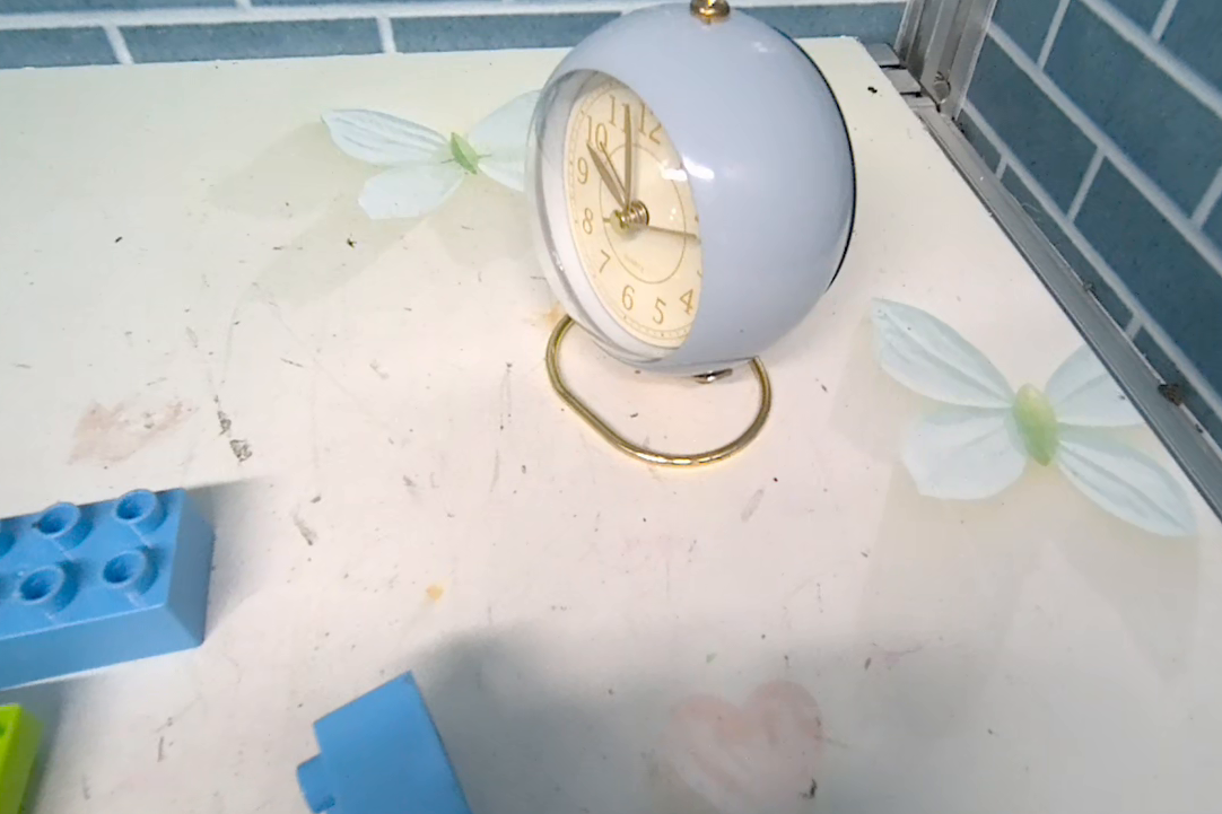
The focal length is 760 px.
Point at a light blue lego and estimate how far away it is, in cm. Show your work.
Pixel: (0, 604)
Endpoints: (4, 519), (35, 681)
Size in the image = sqrt((35 - 4)^2 + (681 - 519)^2) = 165 px
Physical size: about 3.6 cm
Distance = focal length * physical size / size in the image = 760 * 3.6 / 165 = 16.6 cm
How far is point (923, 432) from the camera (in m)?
0.242
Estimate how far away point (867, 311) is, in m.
0.277
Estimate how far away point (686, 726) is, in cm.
17.8
